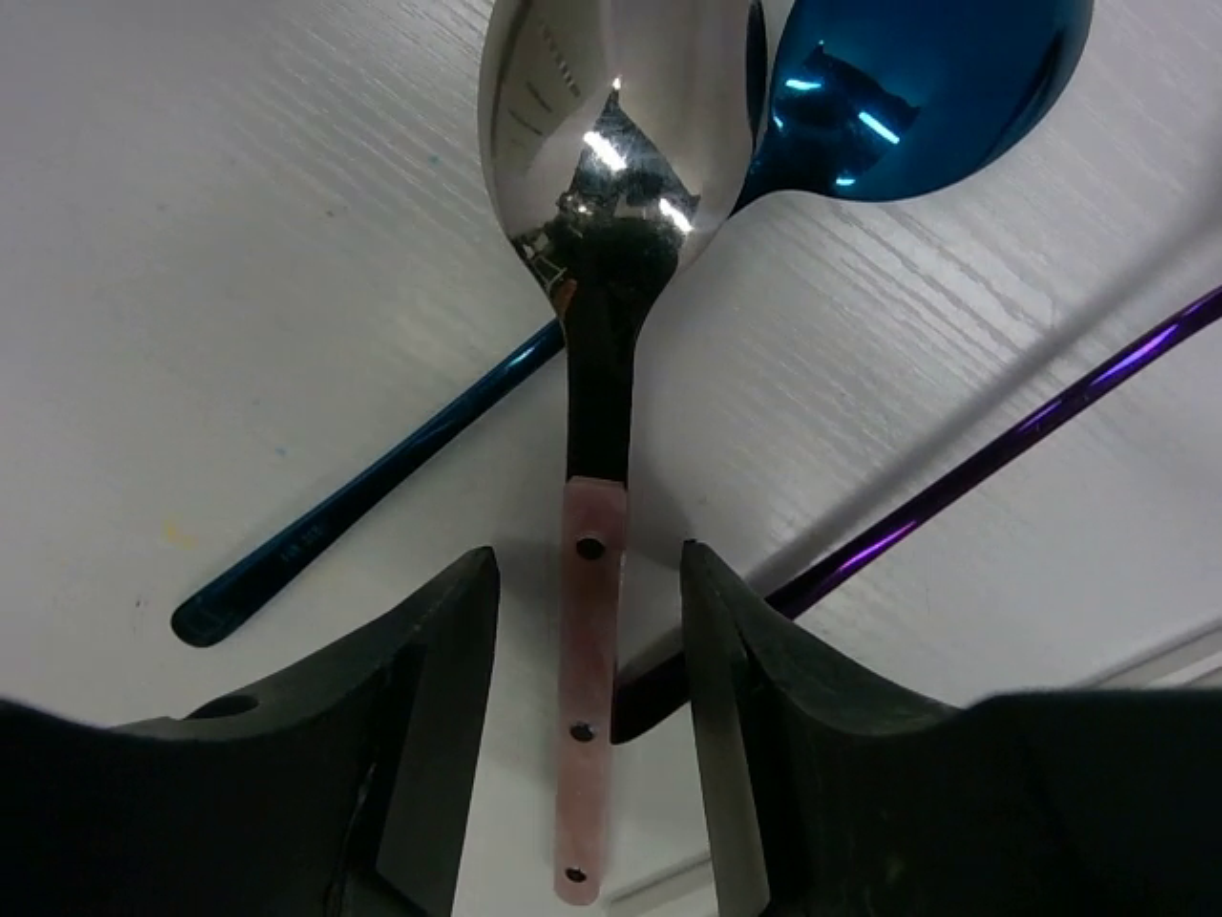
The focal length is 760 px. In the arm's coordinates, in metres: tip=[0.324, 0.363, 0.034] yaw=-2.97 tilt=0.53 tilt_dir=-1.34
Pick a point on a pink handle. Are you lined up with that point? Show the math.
Pink handle: at (589, 629)
Spot straight below the gripper: (588, 561)
Gap right in the picture ≈ 0.000 m
Gap up in the picture ≈ -0.011 m
Picture right, in the arm's axes = (cos(yaw), sin(yaw)) = (cos(-2.97), sin(-2.97)) = (-0.985, -0.171)
Picture up, in the arm's axes = (-sin(yaw), cos(yaw)) = (0.171, -0.985)
Move = gap right · picture right + gap up · picture up = 0.000 · (-0.985, -0.171) + (-0.011) · (0.171, -0.985) = (-0.002, 0.011) m
Target = tip + move = (0.324, 0.363) + (-0.002, 0.011) = (0.322, 0.374) m
Length of the move = √((-0.002)² + 0.011²) = 0.011 m
Lined up (within 0.02 m)? 0.011 < 0.02, so yes
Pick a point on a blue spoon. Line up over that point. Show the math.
Blue spoon: at (898, 86)
Spot straight below the gripper: (588, 561)
Gap right in the picture ≈ 0.048 m
Gap up in the picture ≈ 0.084 m
Picture right, in the arm's axes = (cos(yaw), sin(yaw)) = (cos(-2.97), sin(-2.97)) = (-0.985, -0.171)
Picture up, in the arm's axes = (-sin(yaw), cos(yaw)) = (0.171, -0.985)
Move = gap right · picture right + gap up · picture up = 0.048 · (-0.985, -0.171) + 0.084 · (0.171, -0.985) = (-0.033, -0.091) m
Target = tip + move = (0.324, 0.363) + (-0.033, -0.091) = (0.291, 0.272) m
Length of the move = √((-0.033)² + (-0.091)²) = 0.097 m
Lined up to begin with (within 0.02 m)? 0.097 ≥ 0.02, so no
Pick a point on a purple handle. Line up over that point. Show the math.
Purple handle: at (993, 451)
Spot straight below the gripper: (588, 561)
Gap right in the picture ≈ 0.075 m
Gap up in the picture ≈ 0.024 m
Picture right, in the arm's axes = (cos(yaw), sin(yaw)) = (cos(-2.97), sin(-2.97)) = (-0.985, -0.171)
Picture up, in the arm's axes = (-sin(yaw), cos(yaw)) = (0.171, -0.985)
Move = gap right · picture right + gap up · picture up = 0.075 · (-0.985, -0.171) + 0.024 · (0.171, -0.985) = (-0.070, -0.036) m
Target = tip + move = (0.324, 0.363) + (-0.070, -0.036) = (0.254, 0.327) m
Length of the move = √((-0.070)² + (-0.036)²) = 0.079 m
Lined up to begin with (within 0.02 m)? 0.079 ≥ 0.02, so no
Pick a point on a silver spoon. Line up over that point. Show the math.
Silver spoon: at (608, 153)
Spot straight below the gripper: (588, 561)
Gap right in the picture ≈ 0.006 m
Gap up in the picture ≈ 0.074 m
Picture right, in the arm's axes = (cos(yaw), sin(yaw)) = (cos(-2.97), sin(-2.97)) = (-0.985, -0.171)
Picture up, in the arm's axes = (-sin(yaw), cos(yaw)) = (0.171, -0.985)
Move = gap right · picture right + gap up · picture up = 0.006 · (-0.985, -0.171) + 0.074 · (0.171, -0.985) = (0.007, -0.074) m
Target = tip + move = (0.324, 0.363) + (0.007, -0.074) = (0.331, 0.289) m
Length of the move = √(0.007² + (-0.074)²) = 0.074 m
Lined up to begin with (within 0.02 m)? 0.074 ≥ 0.02, so no
